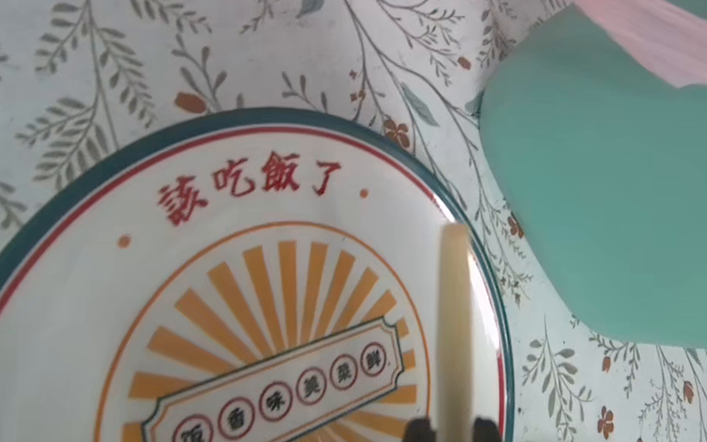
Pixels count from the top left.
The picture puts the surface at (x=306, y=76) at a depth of 23.5 centimeters.
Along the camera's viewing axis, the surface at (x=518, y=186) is 27.0 centimeters out.
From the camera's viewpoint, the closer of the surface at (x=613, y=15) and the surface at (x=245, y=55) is the surface at (x=613, y=15).
